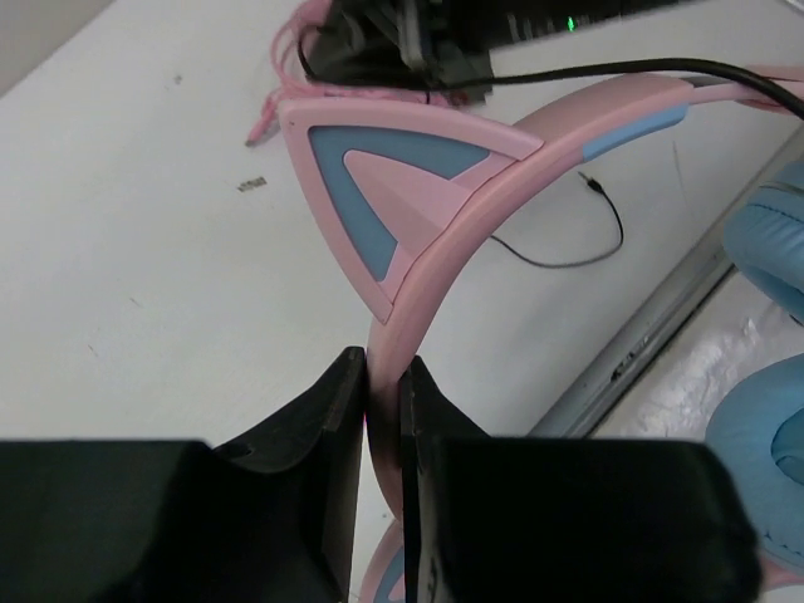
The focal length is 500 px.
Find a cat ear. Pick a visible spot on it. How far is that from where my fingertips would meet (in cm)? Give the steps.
Where the fingertips would meet: pixel (381, 361), depth ≈ 14.9 cm
Cat ear: pixel (386, 168), depth ≈ 10.1 cm
Forward = object depth - fingertip depth = 10.1 - 14.9 = -4.8 cm
Right of the fingertips ≈ 0.3 cm
Down from the fingertips ≈ -4.5 cm
Straight-line distance = sqrt(forward^2 + right^2 + down^2) = sqrt((-4.8)^2 + 0.3^2 + (-4.5)^2) = 6.6 cm
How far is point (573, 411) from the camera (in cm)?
46.6
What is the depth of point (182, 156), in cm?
54.7
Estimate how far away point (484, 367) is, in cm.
47.9
